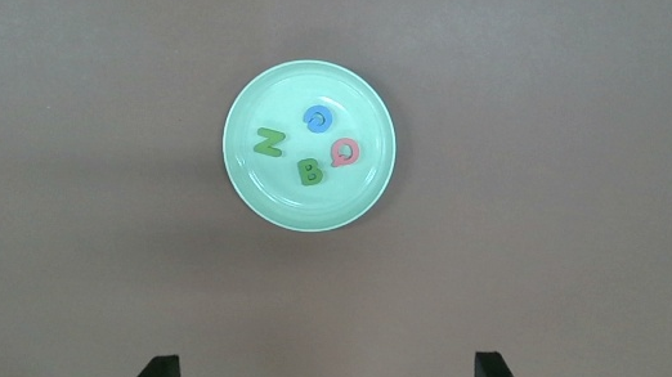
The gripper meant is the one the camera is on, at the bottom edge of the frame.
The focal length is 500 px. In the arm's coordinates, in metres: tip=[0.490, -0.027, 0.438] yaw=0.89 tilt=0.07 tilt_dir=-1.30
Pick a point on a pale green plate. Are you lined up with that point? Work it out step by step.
Pale green plate: pixel (281, 197)
Going straight down, the gripper lands at: (363, 166)
Offset right in the image ≈ -0.100 m
Offset up in the image ≈ -0.036 m
Image right, in the arm's axes = (cos(yaw), sin(yaw)) = (cos(0.89), sin(0.89)) = (0.629, 0.777)
Image up, in the arm's axes = (-sin(yaw), cos(yaw)) = (-0.777, 0.629)
Move = offset right × image right + offset up × image up = -0.100 × (0.629, 0.777) + (-0.036) × (-0.777, 0.629) = (-0.035, -0.100) m
New position = tip + move = (0.490, -0.027) + (-0.035, -0.100) = (0.455, -0.127) m
Distance to move = √((-0.035)² + (-0.100)²) = 0.106 m
Lined up (within 0.02 m)? 0.106 ≥ 0.02, so no
